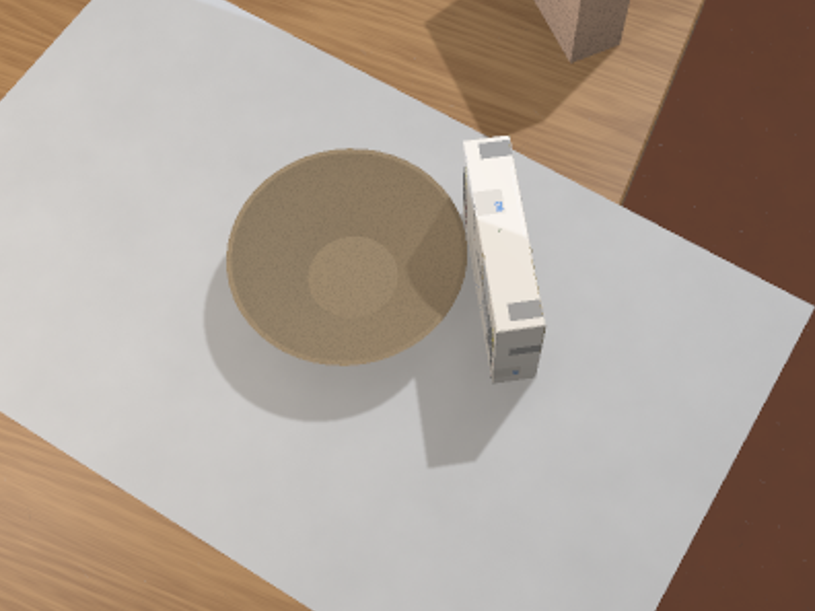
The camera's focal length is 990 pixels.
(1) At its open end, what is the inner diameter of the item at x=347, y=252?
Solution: 16.6 centimeters
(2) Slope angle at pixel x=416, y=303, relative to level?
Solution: 38°
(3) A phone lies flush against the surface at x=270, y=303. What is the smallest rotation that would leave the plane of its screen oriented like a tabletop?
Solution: 39°
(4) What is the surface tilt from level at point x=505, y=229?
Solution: 0°
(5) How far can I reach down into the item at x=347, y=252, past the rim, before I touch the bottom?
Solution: 4.0 centimeters
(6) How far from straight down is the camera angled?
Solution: 24°
